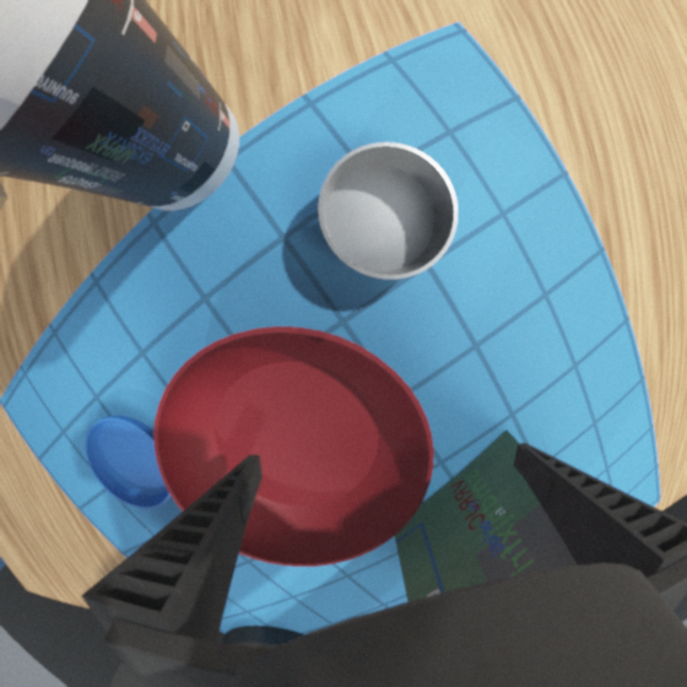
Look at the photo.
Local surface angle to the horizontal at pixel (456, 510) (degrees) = 90
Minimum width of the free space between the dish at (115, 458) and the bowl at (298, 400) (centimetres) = 1.7
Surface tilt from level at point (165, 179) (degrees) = 90
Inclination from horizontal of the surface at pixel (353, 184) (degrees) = 0
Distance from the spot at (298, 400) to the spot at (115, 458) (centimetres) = 12.0
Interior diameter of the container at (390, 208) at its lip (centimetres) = 4.8
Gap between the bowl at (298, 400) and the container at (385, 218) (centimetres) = 2.4
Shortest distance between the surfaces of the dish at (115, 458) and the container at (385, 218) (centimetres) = 12.8
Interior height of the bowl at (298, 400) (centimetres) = 2.6
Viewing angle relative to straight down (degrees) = 13
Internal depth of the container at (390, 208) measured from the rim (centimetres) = 2.5
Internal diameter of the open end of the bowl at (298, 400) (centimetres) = 11.6
